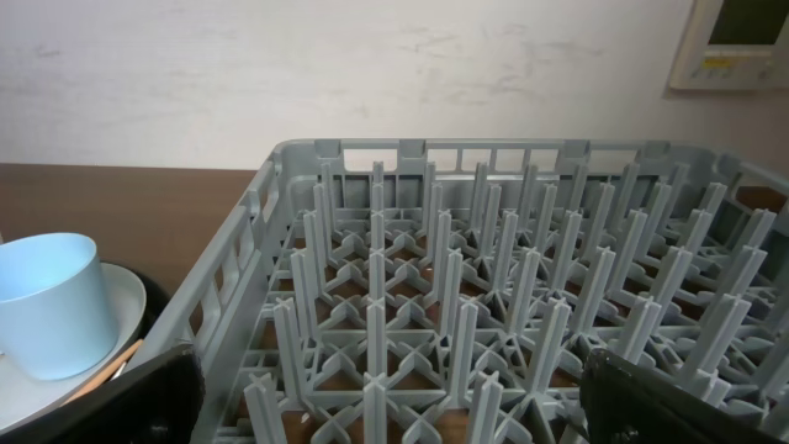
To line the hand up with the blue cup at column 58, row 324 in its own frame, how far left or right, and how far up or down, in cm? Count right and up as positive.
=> [-21.5, -9.6]
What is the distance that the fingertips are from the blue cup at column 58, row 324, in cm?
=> 26.9
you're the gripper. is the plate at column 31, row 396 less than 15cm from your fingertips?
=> no
